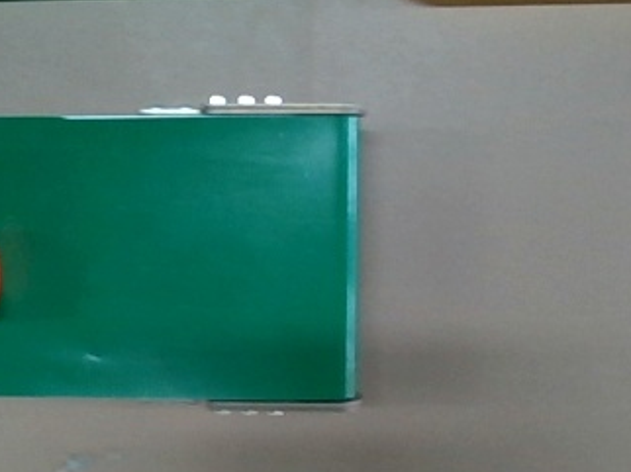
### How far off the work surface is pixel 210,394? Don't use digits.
Three inches.

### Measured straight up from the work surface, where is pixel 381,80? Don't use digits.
Zero inches.

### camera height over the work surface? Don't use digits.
Eighteen inches.

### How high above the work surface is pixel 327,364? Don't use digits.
Three inches.

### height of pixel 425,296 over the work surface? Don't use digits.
Zero inches.

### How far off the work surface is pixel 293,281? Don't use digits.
Three inches.

